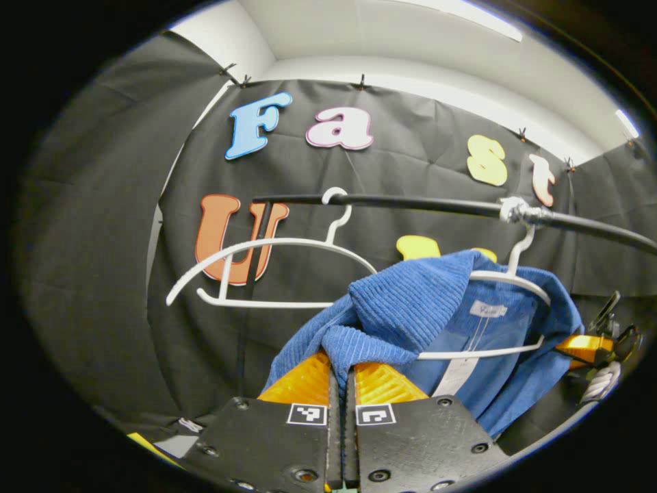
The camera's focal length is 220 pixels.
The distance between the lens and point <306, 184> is 62.3 cm.
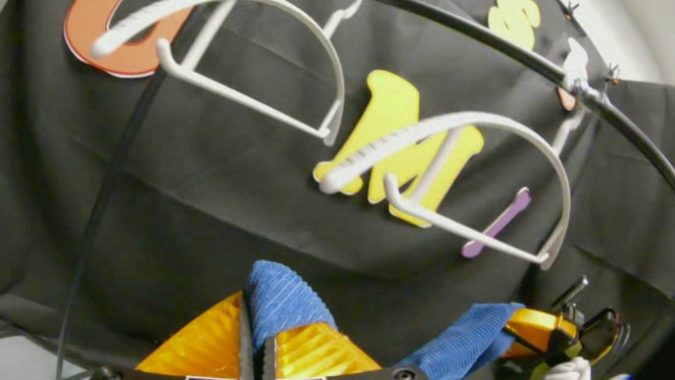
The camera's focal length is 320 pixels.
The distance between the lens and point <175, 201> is 54.4 cm.
